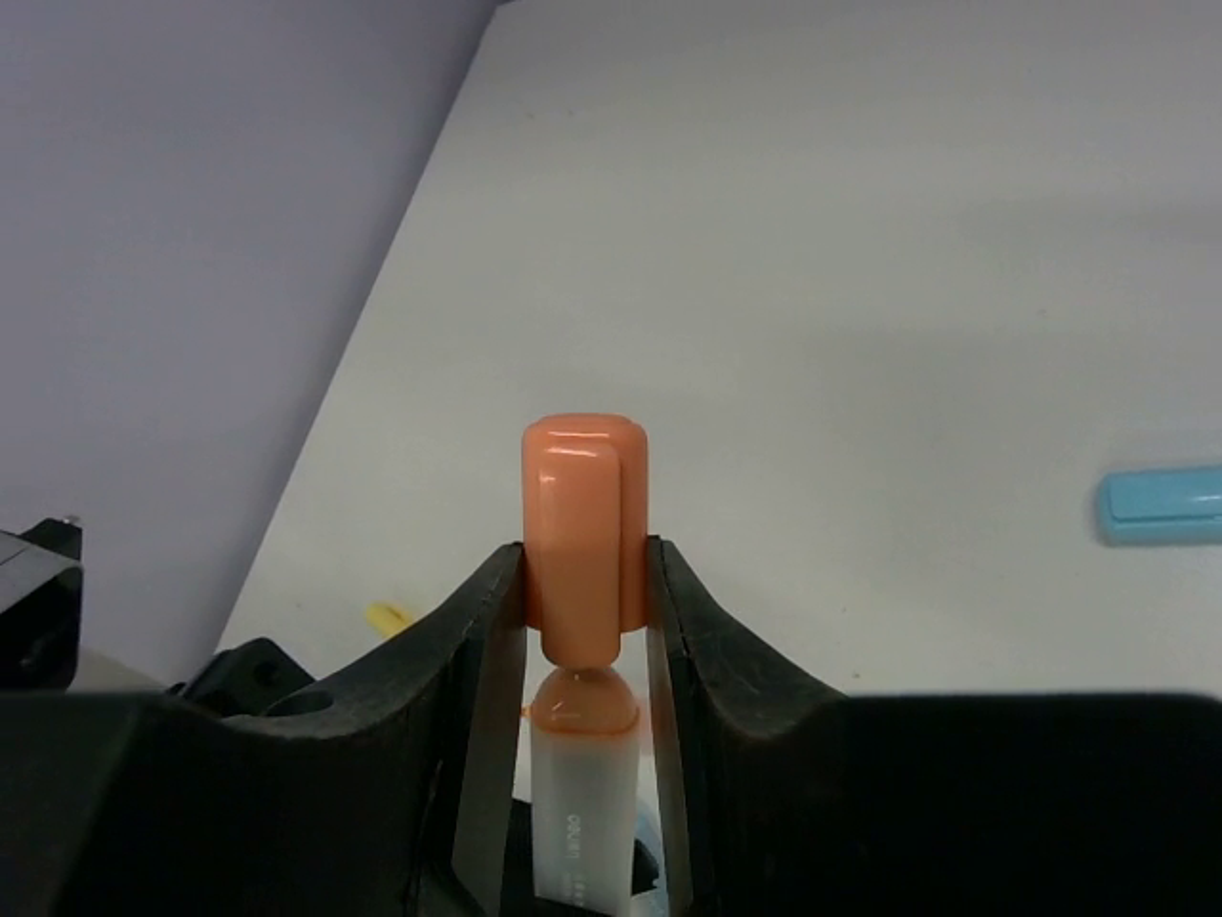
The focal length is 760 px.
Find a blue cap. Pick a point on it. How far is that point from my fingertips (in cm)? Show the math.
Where the fingertips would meet: at (588, 561), depth ≈ 14.9 cm
Blue cap: at (1169, 505), depth ≈ 24.3 cm
Forward = object depth - fingertip depth = 24.3 - 14.9 = 9.4 cm
Right of the fingertips ≈ 18.6 cm
Down from the fingertips ≈ -0.6 cm
Total distance = √(forward² + right² + down²) = √(9.4² + 18.6² + (-0.6)²) = 20.8 cm
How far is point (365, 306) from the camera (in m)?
0.673
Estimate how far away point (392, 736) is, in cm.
6.1
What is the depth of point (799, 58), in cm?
43.5
